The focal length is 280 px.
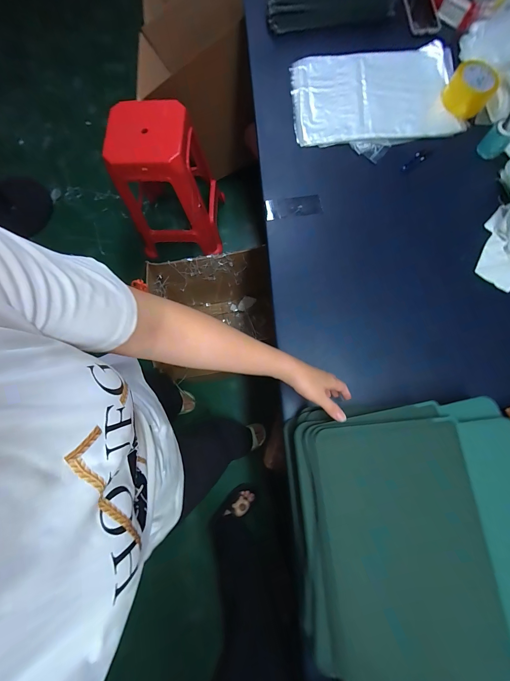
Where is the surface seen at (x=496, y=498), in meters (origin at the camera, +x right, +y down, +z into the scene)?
(0.467, 0.306, 0.540)

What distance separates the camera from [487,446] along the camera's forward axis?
0.571 meters

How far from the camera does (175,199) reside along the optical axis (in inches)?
61.58

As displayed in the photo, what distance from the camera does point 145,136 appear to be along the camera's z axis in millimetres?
1079

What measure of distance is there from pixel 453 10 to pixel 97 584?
155.3 centimetres

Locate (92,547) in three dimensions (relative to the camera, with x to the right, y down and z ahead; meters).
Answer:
(-0.118, 0.150, 0.201)

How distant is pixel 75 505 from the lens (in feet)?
0.647

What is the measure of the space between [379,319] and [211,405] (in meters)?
0.950

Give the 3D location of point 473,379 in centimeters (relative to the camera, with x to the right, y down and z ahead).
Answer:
(51.3, 9.1, 65.4)

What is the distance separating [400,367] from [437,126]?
672 mm

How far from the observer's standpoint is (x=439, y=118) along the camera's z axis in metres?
0.770

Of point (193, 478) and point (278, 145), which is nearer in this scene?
point (278, 145)

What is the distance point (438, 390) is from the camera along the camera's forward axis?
67.7cm

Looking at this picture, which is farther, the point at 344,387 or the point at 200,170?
the point at 200,170

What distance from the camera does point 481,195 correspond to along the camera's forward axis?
2.226 feet

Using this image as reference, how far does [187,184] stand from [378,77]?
2.330 feet

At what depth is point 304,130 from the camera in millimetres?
749

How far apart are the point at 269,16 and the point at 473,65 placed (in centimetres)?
60.1

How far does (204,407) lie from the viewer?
1390 mm

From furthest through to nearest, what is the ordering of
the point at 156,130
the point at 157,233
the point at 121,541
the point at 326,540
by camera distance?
the point at 157,233 → the point at 156,130 → the point at 326,540 → the point at 121,541

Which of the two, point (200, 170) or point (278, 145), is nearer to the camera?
point (278, 145)

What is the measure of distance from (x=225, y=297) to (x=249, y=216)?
52.7 cm

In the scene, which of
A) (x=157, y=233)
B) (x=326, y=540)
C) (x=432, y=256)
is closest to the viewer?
(x=326, y=540)
